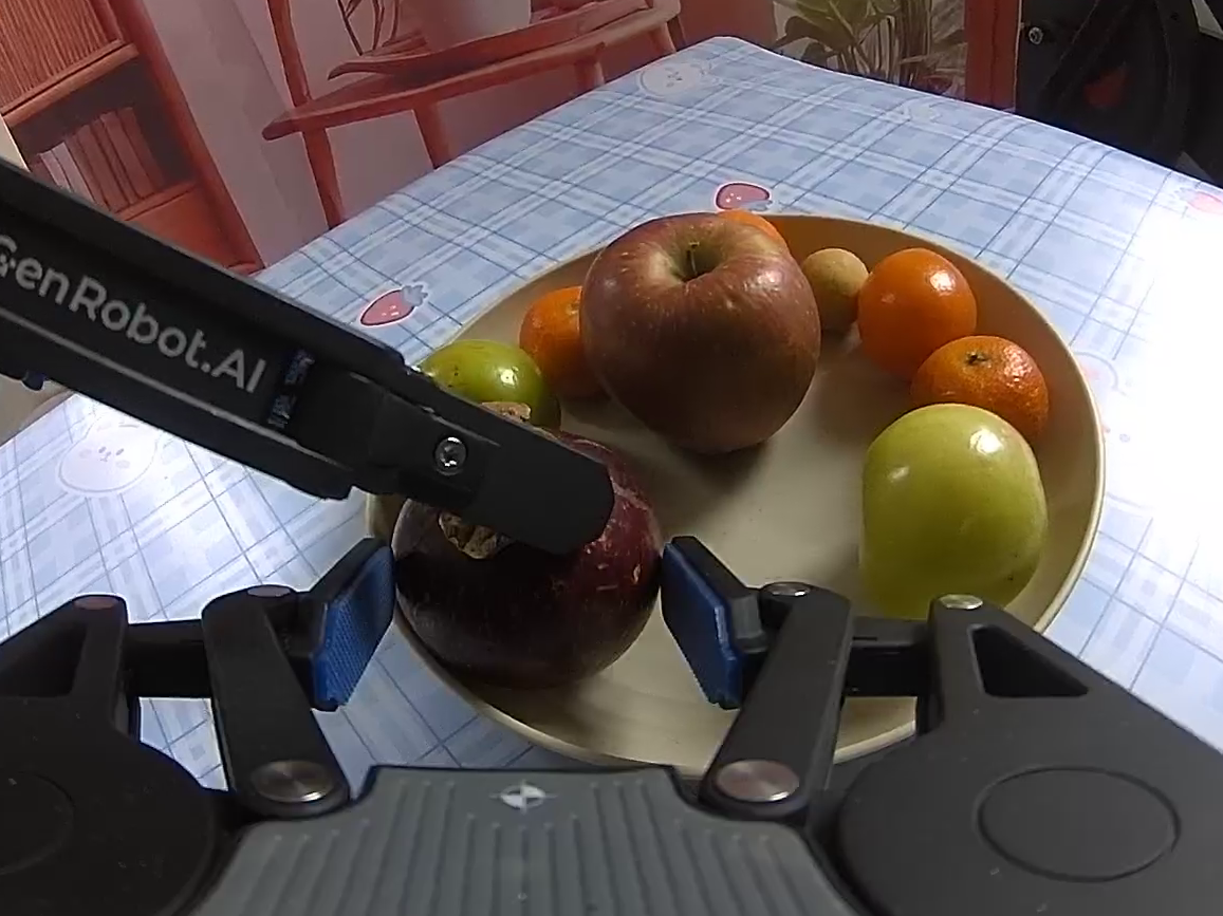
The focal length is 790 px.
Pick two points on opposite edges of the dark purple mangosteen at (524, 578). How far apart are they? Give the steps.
Physical span ≈ 4.7 cm
Edges: (412, 627), (657, 522)
Apparent span = sqrt((657 - 412)^2 + (627 - 522)^2) = 267 px
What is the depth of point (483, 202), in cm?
39.0
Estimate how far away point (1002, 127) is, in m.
0.330
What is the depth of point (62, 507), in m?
0.290
